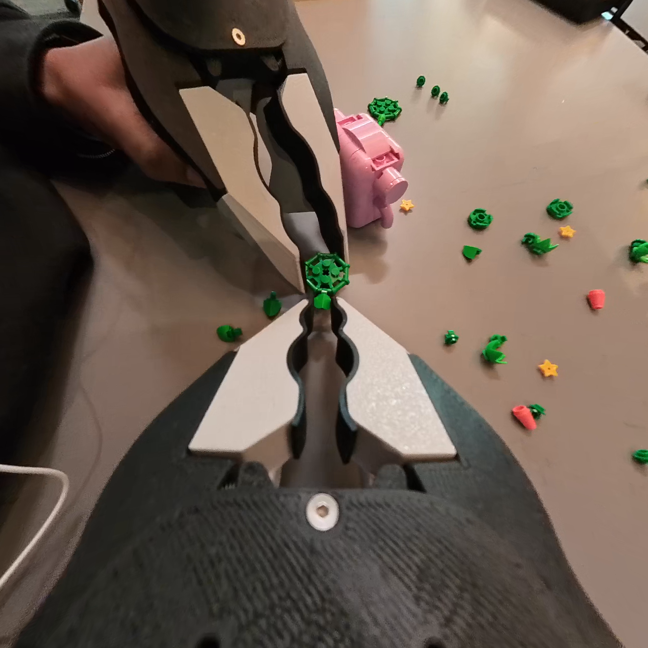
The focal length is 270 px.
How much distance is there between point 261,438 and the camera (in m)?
0.066

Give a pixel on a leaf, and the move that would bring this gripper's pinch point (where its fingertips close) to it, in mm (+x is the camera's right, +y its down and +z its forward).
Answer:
[321,301], offset (-1, 2, -1)

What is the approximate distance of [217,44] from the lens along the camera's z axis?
111 millimetres

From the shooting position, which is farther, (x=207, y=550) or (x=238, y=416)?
(x=238, y=416)

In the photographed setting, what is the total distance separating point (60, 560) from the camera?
0.124 m

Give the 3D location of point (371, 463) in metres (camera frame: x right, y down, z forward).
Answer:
(0.012, 0.037, 0.072)

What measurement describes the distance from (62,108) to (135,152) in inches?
2.57

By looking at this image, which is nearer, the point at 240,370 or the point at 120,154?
the point at 240,370

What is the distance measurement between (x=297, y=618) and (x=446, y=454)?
0.043 meters

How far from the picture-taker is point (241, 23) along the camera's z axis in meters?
0.116

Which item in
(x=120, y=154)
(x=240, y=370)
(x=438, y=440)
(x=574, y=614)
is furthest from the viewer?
(x=120, y=154)

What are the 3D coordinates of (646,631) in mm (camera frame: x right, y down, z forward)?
(141, 134, 119)

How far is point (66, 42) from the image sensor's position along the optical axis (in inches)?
6.49

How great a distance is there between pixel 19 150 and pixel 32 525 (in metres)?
0.236

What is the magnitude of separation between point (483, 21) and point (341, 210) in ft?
1.164

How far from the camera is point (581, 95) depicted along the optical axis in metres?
0.259

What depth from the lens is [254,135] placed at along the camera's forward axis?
12.5 centimetres

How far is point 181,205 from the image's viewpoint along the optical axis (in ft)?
0.664
